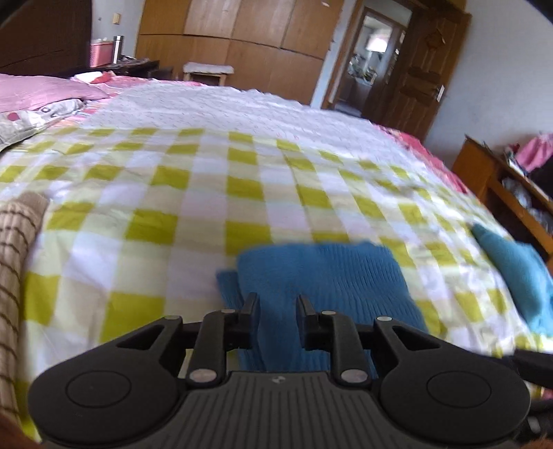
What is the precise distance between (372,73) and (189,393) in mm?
6097

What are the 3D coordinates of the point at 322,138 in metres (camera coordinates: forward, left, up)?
(0.723, -0.135, 0.305)

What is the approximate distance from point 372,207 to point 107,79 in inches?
50.61

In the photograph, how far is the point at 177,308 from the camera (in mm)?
212

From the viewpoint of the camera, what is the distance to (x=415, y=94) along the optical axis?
216.7cm

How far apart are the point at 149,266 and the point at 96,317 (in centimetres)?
7.5

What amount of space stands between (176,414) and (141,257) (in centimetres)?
22.0

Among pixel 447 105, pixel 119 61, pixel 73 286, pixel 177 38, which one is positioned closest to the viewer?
pixel 73 286

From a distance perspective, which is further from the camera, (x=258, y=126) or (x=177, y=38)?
(x=177, y=38)

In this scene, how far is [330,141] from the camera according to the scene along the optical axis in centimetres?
71.7

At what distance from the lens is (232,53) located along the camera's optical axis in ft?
5.554

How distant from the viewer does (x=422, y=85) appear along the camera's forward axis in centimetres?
204.4

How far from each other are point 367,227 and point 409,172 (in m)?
0.429

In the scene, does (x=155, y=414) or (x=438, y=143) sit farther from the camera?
(x=438, y=143)

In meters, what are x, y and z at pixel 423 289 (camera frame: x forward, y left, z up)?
(0.318, -0.206, -0.070)

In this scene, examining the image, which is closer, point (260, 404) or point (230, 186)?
point (260, 404)

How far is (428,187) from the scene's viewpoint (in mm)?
628

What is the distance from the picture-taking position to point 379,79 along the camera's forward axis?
336.5 centimetres

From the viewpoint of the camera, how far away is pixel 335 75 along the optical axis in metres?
2.378

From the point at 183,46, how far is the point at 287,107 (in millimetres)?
1479

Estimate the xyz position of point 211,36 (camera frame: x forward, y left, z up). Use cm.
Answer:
(156.4, 54.6, 166.3)

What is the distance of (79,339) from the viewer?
6.08 inches

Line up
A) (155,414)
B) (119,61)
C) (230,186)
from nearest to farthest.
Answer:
(155,414) → (230,186) → (119,61)
